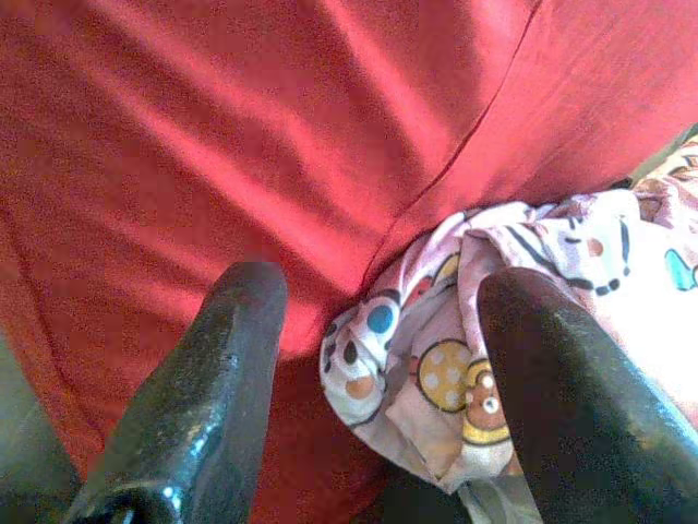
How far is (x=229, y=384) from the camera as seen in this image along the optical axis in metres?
0.061

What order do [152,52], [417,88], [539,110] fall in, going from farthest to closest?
[539,110], [417,88], [152,52]

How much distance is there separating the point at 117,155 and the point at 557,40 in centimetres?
25.9

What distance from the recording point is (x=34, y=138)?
177 mm

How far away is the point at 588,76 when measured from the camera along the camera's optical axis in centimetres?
32.2

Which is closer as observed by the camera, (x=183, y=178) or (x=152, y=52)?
(x=152, y=52)

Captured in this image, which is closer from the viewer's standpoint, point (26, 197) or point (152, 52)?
point (152, 52)

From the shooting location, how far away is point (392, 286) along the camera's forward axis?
0.410 meters

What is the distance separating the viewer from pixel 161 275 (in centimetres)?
25.5

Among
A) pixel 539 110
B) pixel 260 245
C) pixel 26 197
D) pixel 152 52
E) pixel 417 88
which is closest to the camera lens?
pixel 152 52

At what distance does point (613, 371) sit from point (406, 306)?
0.360 meters

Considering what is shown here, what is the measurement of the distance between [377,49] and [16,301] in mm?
247

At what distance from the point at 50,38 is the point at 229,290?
0.134 metres

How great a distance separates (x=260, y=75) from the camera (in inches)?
7.41

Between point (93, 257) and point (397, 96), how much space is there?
183 mm

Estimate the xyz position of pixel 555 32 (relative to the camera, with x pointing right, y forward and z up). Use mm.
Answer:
(124, 260, 138)

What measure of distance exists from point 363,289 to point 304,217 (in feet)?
0.514

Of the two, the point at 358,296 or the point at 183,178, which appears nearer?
the point at 183,178

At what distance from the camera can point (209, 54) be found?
172 mm

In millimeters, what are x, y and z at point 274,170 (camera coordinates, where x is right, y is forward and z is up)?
(-40, 236, 49)

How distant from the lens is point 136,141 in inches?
7.39

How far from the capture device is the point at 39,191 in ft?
0.648

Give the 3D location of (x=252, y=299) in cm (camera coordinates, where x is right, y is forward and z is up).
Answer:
(-1.8, 8.0, -0.7)
